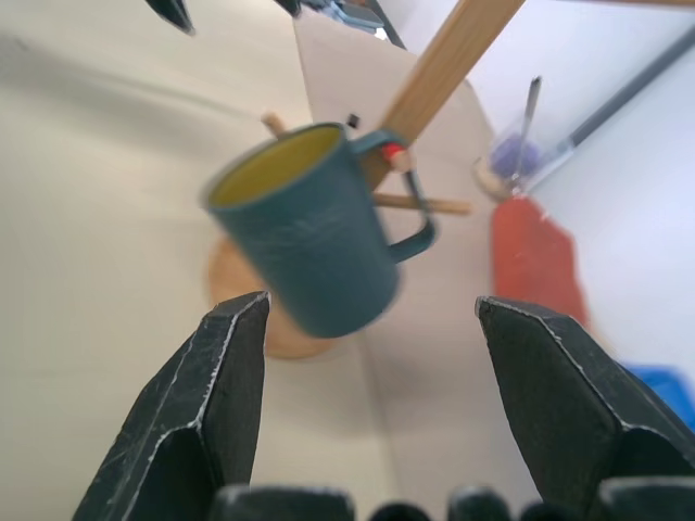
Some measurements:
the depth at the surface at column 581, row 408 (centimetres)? 6.5 centimetres
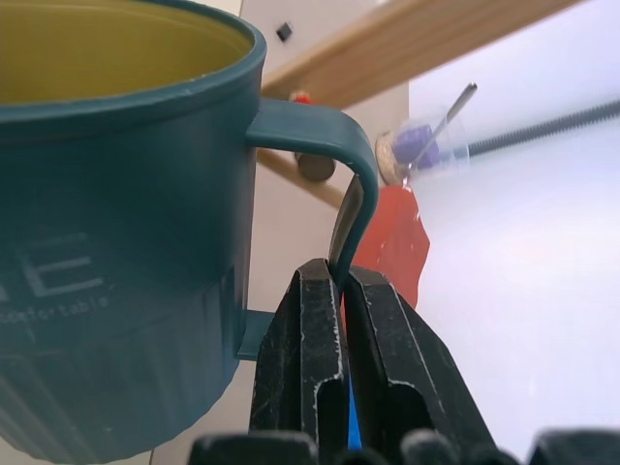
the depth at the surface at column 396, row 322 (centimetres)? 6.8 centimetres
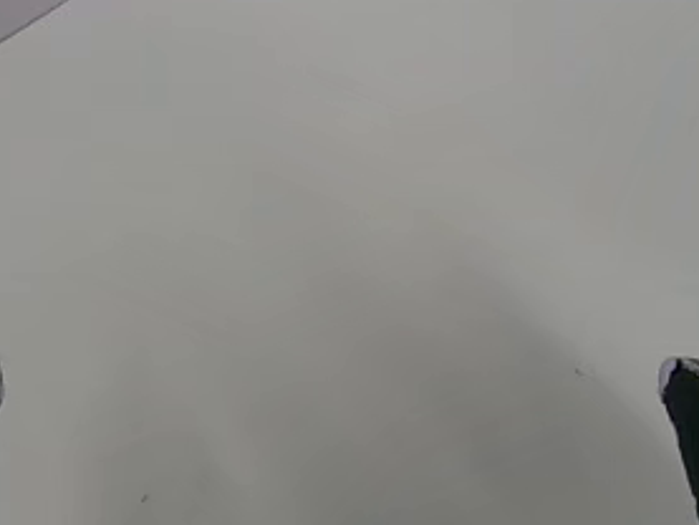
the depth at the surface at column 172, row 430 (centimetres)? 18.2 centimetres
